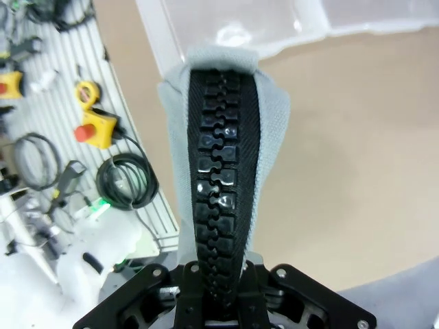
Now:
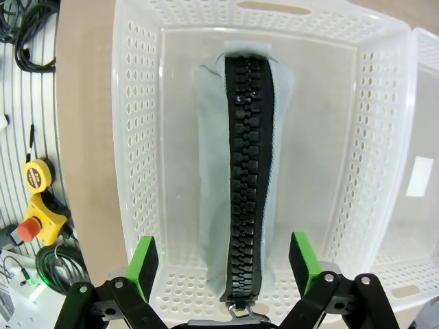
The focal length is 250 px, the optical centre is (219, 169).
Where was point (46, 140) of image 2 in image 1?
[91, 68]
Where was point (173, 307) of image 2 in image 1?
hidden
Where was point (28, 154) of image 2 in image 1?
[76, 82]
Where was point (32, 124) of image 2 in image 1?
[77, 64]
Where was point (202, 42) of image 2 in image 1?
out of view
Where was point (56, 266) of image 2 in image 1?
[115, 182]
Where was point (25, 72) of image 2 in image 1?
[63, 33]
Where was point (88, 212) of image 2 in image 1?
[125, 59]
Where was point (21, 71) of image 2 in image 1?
[60, 33]
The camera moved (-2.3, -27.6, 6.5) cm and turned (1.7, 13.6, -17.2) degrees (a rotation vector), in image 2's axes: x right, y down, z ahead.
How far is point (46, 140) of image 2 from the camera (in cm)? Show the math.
Same point in image 1: (91, 68)
Lens distortion: too large to triangulate
Depth ≈ 38.1 cm
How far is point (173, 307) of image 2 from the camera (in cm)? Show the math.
Same point in image 1: hidden, so can't triangulate
Depth ≈ 22.8 cm
